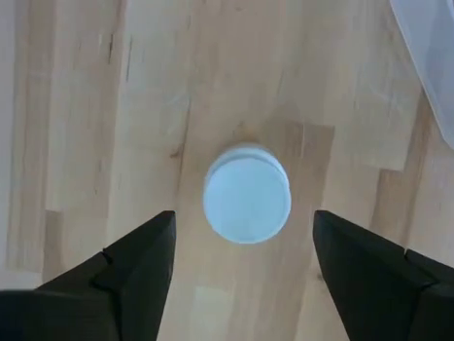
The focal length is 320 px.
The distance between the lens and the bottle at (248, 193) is 13 cm.
